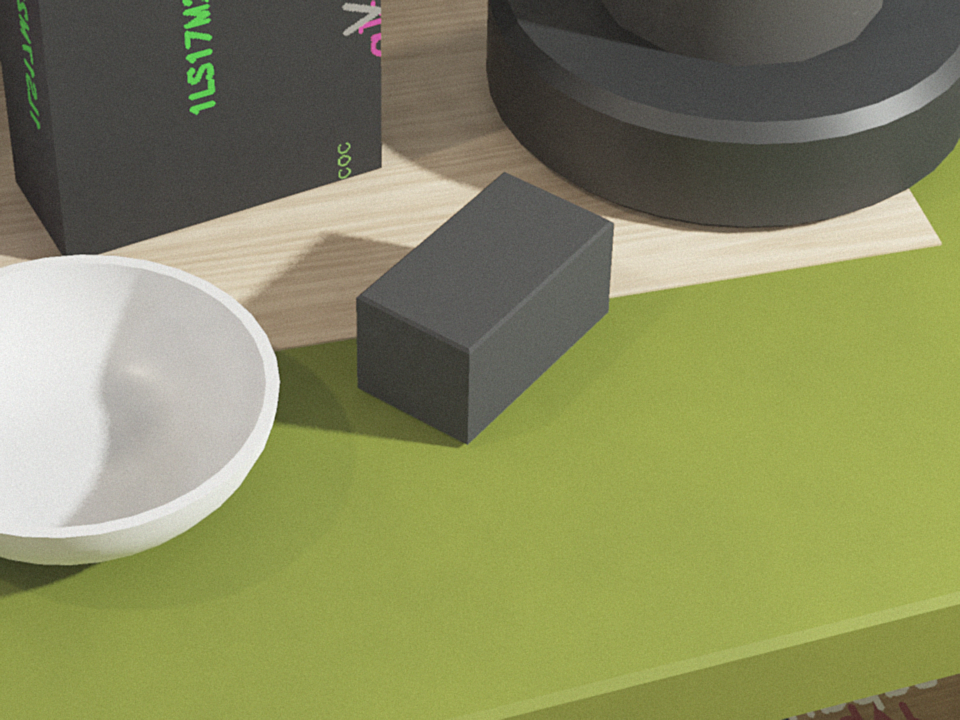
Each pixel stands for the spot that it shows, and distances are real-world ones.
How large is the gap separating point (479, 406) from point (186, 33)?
119mm

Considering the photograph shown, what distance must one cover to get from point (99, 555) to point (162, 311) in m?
0.08

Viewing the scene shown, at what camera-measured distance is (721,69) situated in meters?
0.70

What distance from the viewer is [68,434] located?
0.64 m

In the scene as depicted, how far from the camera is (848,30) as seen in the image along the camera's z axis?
704mm

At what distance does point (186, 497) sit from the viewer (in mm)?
587

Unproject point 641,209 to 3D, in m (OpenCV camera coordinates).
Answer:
(0.042, -0.040, 0.703)

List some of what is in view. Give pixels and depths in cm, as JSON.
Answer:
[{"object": "box", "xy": [484, 306], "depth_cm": 63.2}]

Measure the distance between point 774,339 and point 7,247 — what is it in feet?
0.65

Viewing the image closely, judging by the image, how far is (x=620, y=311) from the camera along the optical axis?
0.68 m

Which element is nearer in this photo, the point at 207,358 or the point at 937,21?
the point at 207,358

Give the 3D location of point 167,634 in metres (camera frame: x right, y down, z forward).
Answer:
(-0.070, 0.061, 0.596)

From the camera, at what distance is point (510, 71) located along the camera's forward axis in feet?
2.35

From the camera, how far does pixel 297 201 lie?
2.327 ft

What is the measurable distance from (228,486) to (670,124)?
0.16m

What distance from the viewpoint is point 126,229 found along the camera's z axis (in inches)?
27.14

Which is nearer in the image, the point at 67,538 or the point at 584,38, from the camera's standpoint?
the point at 67,538

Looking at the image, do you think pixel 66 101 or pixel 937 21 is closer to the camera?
pixel 66 101
